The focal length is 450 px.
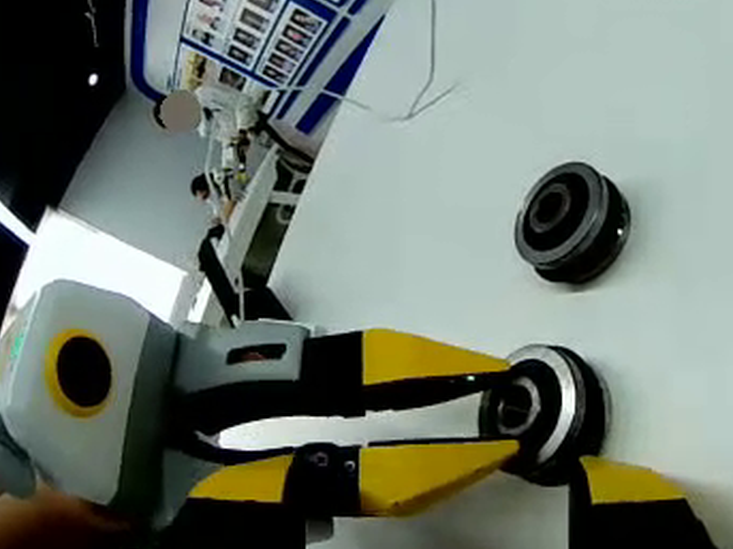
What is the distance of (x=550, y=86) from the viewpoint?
215 mm

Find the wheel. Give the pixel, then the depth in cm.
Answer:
(541, 402), 11.8 cm

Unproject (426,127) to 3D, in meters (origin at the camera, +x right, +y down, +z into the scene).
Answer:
(0.048, -0.122, 0.358)

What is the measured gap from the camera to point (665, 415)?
0.099m

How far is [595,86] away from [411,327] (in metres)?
0.159

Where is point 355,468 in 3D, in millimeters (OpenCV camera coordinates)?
(-5, 56, 122)

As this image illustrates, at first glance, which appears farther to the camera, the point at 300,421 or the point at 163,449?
the point at 300,421

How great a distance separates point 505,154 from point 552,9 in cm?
12.2

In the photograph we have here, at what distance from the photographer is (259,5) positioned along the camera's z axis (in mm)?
2630

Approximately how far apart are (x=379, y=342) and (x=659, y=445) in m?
0.091

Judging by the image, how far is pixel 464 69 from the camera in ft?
1.105

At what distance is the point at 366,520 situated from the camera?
0.209 m

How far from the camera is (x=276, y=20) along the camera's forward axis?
9.017 ft

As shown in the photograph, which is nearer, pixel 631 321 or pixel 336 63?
pixel 631 321

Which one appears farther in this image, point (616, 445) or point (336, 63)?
point (336, 63)

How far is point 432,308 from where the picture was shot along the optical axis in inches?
9.26

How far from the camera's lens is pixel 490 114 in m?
0.264

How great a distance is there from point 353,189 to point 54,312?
37.9cm
